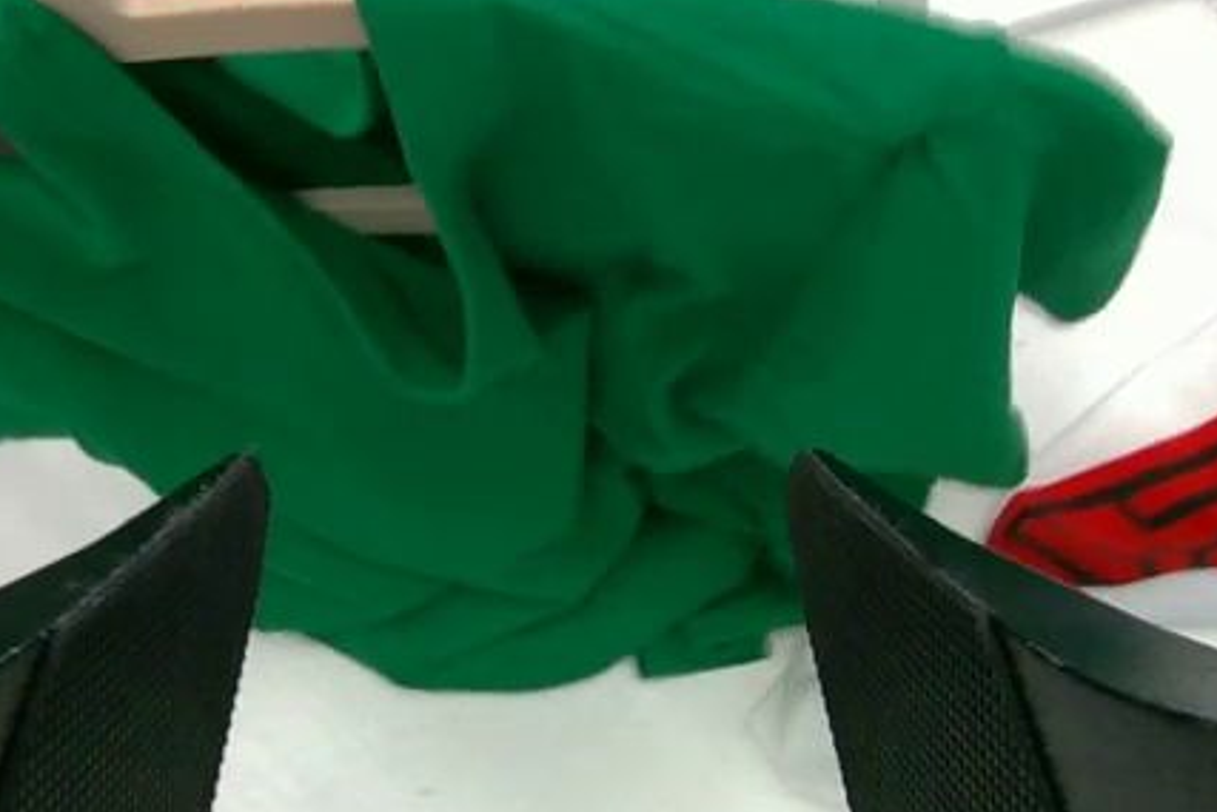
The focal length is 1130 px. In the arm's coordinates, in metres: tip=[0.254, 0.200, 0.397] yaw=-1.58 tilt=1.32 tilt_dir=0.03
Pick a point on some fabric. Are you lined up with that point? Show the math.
Fabric: at (748, 217)
Going straight down, the gripper lands at: (671, 722)
Error right in the image ≈ 0.037 m
Error up in the image ≈ 0.091 m
Image right, in the arm's axes = (cos(yaw), sin(yaw)) = (cos(-1.58), sin(-1.58)) = (-0.009, -1.000)
Image up, in the arm's axes = (-sin(yaw), cos(yaw)) = (1.000, -0.009)
Move = error right × image right + error up × image up = 0.037 × (-0.009, -1.000) + 0.091 × (1.000, -0.009) = (0.091, -0.038) m
New position = tip + move = (0.254, 0.200) + (0.091, -0.038) = (0.345, 0.162) m
Distance to move = √(0.091² + (-0.038)²) = 0.099 m
Lined up (within 0.02 m)? 0.099 ≥ 0.02, so no
